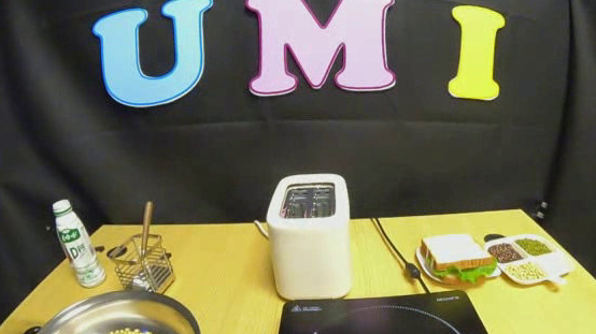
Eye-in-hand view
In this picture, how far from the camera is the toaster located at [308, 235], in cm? 48.8cm
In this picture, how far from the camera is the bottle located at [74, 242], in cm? 57.5cm
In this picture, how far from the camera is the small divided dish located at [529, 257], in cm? 53.7cm
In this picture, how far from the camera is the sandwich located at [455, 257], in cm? 52.9cm
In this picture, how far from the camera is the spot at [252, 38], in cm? 82.2cm
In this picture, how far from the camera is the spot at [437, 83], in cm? 85.5cm
